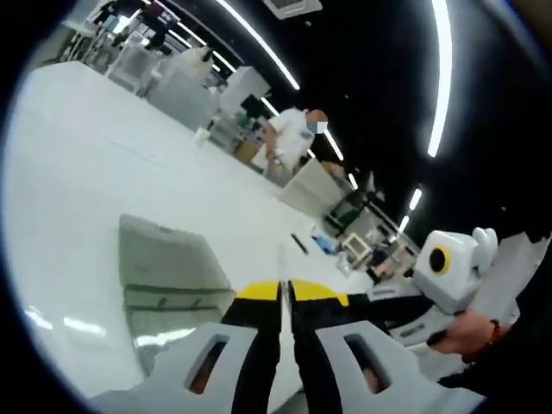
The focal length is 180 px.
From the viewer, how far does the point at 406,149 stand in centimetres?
298.8

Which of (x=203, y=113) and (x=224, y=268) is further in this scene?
(x=203, y=113)

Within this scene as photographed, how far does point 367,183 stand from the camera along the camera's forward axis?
2.024 m

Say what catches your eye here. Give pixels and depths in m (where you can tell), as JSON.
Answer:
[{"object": "fixture", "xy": [164, 268], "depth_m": 0.200}, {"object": "thin edge-on divider", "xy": [280, 259]}]

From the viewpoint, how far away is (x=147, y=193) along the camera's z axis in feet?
0.989

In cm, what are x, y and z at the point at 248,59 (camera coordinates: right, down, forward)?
(-101.4, -409.0, 409.7)

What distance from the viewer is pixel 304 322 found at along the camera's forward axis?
0.208 ft

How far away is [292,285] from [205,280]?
0.666ft

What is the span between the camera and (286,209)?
1.185 meters

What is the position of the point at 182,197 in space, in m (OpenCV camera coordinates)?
(-0.246, -0.008, 0.398)

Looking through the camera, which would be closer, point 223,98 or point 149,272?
point 149,272

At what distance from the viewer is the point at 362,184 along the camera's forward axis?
2057 millimetres

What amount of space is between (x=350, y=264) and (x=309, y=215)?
596mm

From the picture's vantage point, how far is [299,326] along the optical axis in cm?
6.1

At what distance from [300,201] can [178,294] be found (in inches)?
49.21

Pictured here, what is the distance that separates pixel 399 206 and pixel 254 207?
5.698 metres

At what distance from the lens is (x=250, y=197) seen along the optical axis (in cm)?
82.7

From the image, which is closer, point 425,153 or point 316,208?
point 316,208
